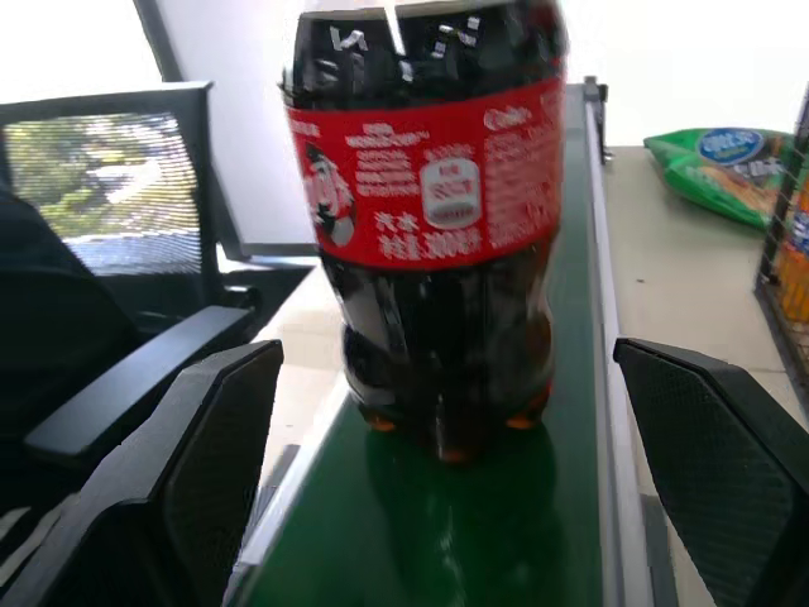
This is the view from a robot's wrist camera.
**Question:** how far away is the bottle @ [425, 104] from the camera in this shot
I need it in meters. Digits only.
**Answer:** 0.088

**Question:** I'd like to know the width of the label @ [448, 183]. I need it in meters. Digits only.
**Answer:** 0.033

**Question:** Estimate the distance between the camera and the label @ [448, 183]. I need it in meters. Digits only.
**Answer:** 0.096

